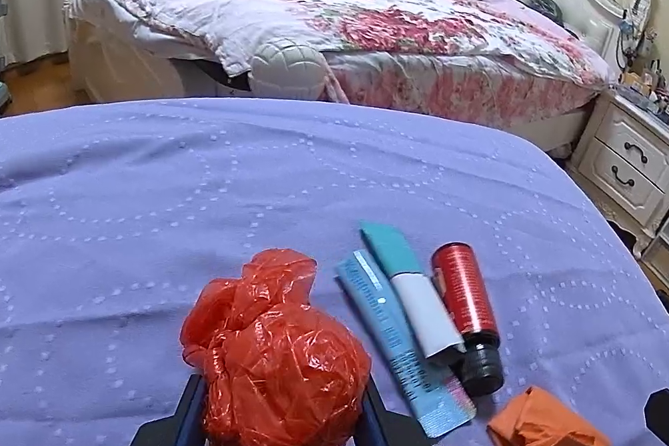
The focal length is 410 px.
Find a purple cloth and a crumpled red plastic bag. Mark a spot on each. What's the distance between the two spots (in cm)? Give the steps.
Purple cloth: at (5, 270), depth ≈ 17.5 cm
Crumpled red plastic bag: at (279, 369), depth ≈ 10.1 cm
Difference across the image ≈ 14.2 cm
Depth difference = 17.5 − 10.1 = 7.4 cm
Distance = √(difference across the image² + depth difference²) = √(14.2² + 7.4²) = 16.0 cm
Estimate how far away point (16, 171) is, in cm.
22.8
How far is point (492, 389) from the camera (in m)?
0.145
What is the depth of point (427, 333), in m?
0.152
